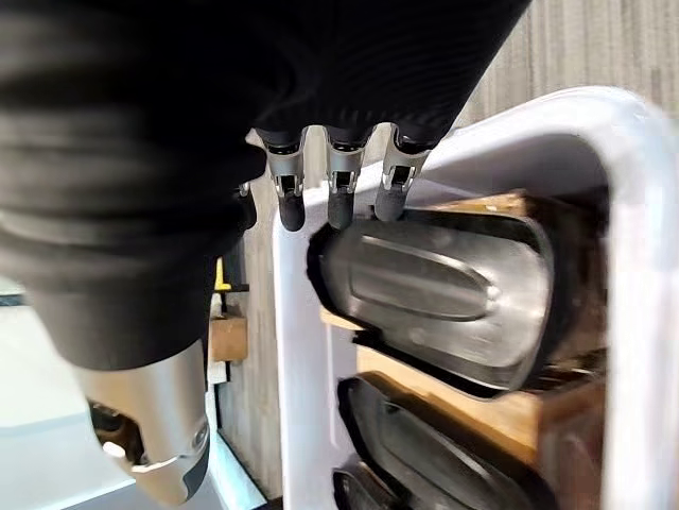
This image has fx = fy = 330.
Q: How far back from the lens is pixel <298, 116>?
A: 29.9cm B: 15.7cm C: 8.2cm D: 56.9cm
A: C
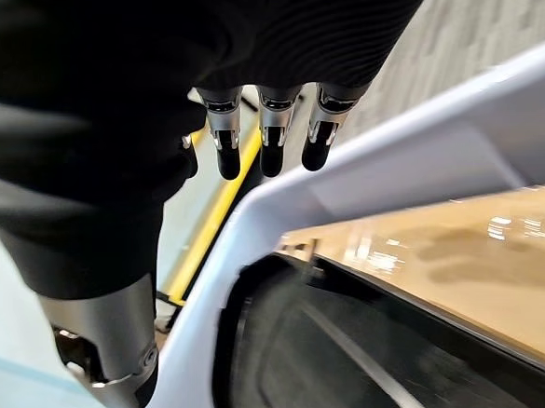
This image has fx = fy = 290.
Q: How far back from the lens is pixel <435, 261>?
A: 5.7cm B: 9.0cm C: 14.2cm
A: C
